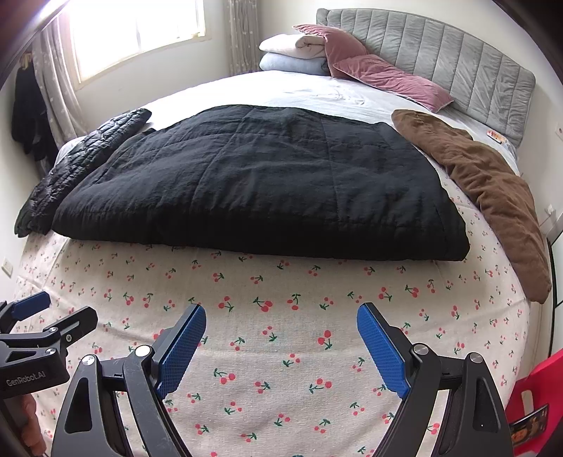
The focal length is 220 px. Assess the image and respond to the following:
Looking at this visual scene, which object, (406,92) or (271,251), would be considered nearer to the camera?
(271,251)

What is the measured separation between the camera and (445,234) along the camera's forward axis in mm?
197

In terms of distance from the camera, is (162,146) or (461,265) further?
(162,146)

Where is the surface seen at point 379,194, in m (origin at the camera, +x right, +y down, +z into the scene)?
(0.110, -0.058, 0.223)

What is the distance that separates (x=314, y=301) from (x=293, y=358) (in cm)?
6.0

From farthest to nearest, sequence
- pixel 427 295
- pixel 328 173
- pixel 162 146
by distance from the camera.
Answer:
pixel 162 146 > pixel 328 173 > pixel 427 295

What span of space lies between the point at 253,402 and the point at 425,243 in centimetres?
23.2

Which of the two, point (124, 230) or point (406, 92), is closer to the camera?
point (124, 230)

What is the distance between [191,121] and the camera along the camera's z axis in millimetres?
361

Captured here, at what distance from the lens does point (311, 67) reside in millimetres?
1097

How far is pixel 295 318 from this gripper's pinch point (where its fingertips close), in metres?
0.070

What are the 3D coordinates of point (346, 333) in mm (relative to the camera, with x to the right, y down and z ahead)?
(58, 80, 181)

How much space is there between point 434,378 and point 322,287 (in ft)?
0.532

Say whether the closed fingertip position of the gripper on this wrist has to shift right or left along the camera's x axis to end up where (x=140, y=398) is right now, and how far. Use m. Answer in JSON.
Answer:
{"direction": "left", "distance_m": 0.044}

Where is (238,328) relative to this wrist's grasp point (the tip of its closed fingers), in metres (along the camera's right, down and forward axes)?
(-0.041, 0.038, 0.055)

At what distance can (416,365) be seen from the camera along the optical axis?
0.200ft

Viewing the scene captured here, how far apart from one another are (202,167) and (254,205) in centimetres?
9.6

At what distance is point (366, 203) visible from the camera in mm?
213

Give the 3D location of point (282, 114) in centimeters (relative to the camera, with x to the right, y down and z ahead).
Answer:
(0.0, -25.1, 35.7)

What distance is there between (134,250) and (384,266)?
1.021 ft

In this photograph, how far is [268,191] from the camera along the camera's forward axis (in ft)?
0.693

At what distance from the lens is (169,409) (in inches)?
5.11

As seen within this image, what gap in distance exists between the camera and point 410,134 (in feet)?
1.405

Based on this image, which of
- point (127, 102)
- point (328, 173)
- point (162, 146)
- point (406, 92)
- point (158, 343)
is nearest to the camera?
point (158, 343)

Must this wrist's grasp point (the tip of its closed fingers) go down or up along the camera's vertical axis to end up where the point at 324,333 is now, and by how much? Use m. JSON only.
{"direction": "down", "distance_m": 0.042}

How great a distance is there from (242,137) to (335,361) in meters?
0.315

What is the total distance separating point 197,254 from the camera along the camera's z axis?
235 millimetres
